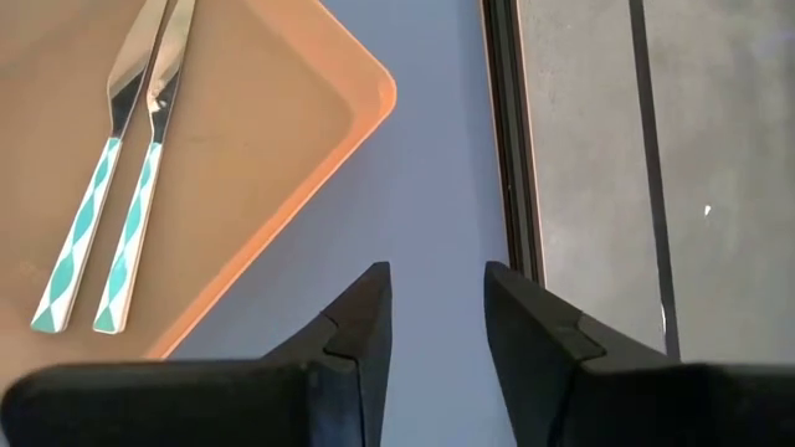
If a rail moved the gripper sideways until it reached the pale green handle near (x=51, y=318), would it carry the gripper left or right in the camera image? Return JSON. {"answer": "left"}
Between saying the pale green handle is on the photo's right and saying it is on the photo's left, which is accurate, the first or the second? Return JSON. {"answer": "the second"}
